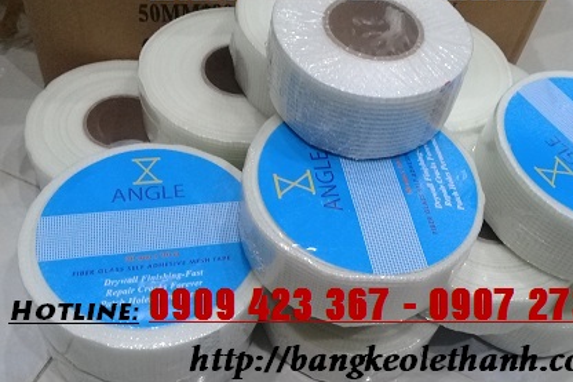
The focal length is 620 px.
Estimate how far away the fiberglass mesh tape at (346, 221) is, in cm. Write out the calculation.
Endpoints: (239, 221), (483, 221)
Real span ≈ 14.7 cm
Span in the image = 483 - 239 = 244 px
Depth = focal length · real span / span in the image = 620 · 14.7 / 244 = 37.4 cm
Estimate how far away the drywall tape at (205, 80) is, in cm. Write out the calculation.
Endpoints: (231, 7), (232, 165)
Real span ≈ 11.5 cm
Span in the image = √((232 - 231)² + (165 - 7)²) = 158 px
Depth = focal length · real span / span in the image = 620 · 11.5 / 158 = 45.1 cm
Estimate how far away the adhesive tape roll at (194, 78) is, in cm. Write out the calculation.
Endpoints: (230, 7), (230, 163)
Real span ≈ 11.4 cm
Span in the image = 163 - 7 = 156 px
Depth = focal length · real span / span in the image = 620 · 11.4 / 156 = 45.3 cm
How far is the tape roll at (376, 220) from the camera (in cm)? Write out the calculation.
Endpoints: (239, 220), (483, 220)
Real span ≈ 14.7 cm
Span in the image = 483 - 239 = 244 px
Depth = focal length · real span / span in the image = 620 · 14.7 / 244 = 37.4 cm
